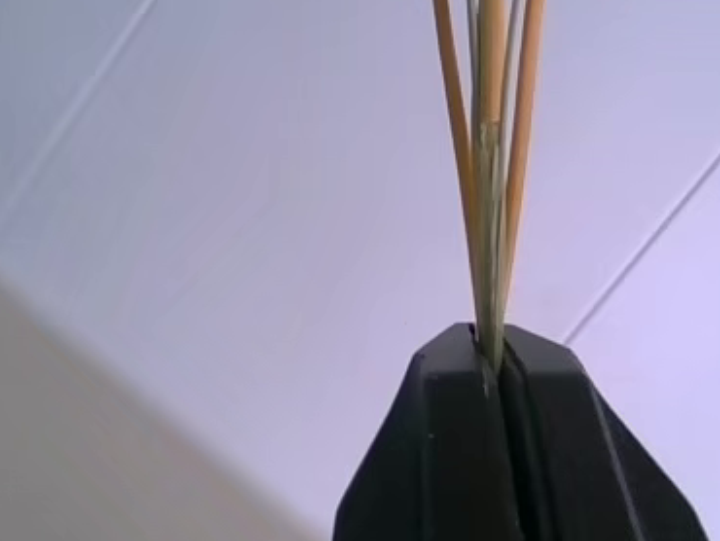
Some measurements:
**Where along the depth axis is the spot at pixel x=555, y=444, counting from the camera? Measure in millimeters. A rough figure will do.**
Roughly 68 millimeters.

**Which is closer to the camera if you compare the spot at pixel x=370, y=180 and the spot at pixel x=434, y=504?**
The spot at pixel x=434, y=504.

**Depth of the spot at pixel x=308, y=222 from the viewer? Measure in millimeters. A rough figure will do.**
Roughly 621 millimeters.

**please estimate depth for the spot at pixel x=300, y=294
Measure in millimeters. A rough figure will do.**
Roughly 630 millimeters.

**The spot at pixel x=623, y=166 is how far from the camera? Measure in millimeters. A rough figure will do.**
Roughly 555 millimeters.

**How long would a straight line from the spot at pixel x=218, y=176 to the spot at pixel x=370, y=180 be? Measure in millimeters. A rough figure will do.**
Roughly 126 millimeters.

